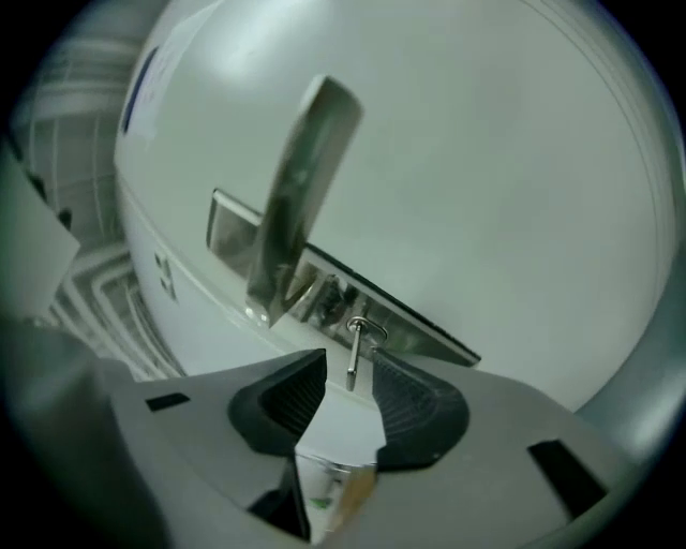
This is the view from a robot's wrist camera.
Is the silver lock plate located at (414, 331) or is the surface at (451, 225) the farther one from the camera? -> the silver lock plate located at (414, 331)
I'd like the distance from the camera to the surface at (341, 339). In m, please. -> 0.167 m
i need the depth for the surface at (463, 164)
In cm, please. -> 9.2 cm
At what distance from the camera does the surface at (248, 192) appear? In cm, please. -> 13.8 cm
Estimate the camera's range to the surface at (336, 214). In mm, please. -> 134 mm
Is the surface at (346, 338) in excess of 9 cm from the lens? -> yes
